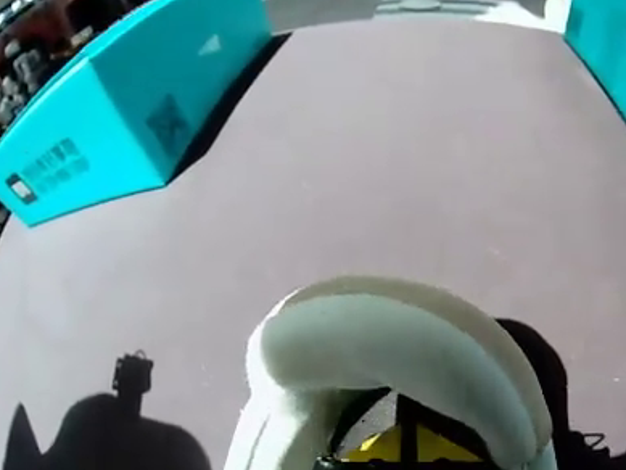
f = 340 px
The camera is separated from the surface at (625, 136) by nineteen centimetres.
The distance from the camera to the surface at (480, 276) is sixteen centimetres.
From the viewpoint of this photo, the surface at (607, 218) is fifteen centimetres away.
